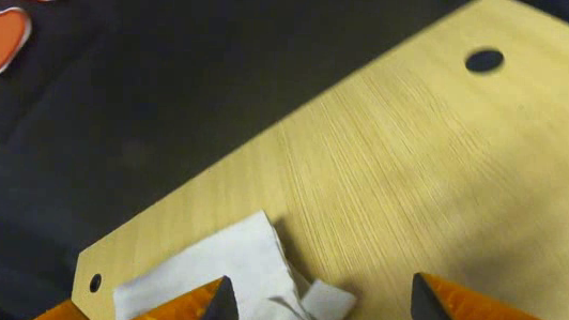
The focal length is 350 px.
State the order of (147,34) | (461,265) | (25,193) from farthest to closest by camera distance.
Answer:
(25,193) → (147,34) → (461,265)

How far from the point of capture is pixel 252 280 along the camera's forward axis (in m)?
0.335

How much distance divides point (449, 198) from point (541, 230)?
103 millimetres

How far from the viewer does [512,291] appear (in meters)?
0.214

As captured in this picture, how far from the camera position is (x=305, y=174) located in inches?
18.37

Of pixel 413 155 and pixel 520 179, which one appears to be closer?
pixel 520 179

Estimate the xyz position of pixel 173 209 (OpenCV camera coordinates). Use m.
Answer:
(-0.206, 0.105, 0.606)

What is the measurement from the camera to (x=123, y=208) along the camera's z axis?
61.8cm

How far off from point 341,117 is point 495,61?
24.3 centimetres

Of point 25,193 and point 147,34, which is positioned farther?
point 25,193

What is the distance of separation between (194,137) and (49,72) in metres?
0.256

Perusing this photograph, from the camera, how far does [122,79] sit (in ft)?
1.318

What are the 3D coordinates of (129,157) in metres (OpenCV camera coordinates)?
(-0.256, 0.000, 0.525)

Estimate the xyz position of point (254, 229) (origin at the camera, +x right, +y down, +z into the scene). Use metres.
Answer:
(-0.036, 0.092, 0.389)

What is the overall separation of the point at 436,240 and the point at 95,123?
0.467 m

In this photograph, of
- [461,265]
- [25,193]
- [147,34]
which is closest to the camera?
[461,265]

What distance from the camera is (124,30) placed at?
34.6 cm

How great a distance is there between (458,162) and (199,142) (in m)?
0.389

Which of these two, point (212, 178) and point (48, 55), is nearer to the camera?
point (48, 55)

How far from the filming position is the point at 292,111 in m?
0.551

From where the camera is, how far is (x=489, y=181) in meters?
0.292

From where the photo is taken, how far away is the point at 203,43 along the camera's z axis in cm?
40.1

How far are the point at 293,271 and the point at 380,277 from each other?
86 millimetres
